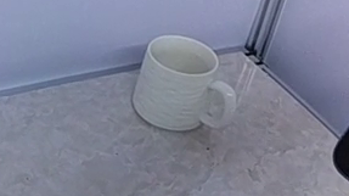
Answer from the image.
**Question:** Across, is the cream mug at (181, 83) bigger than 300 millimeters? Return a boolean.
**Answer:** False

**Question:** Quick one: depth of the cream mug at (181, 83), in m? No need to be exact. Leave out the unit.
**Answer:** 0.49

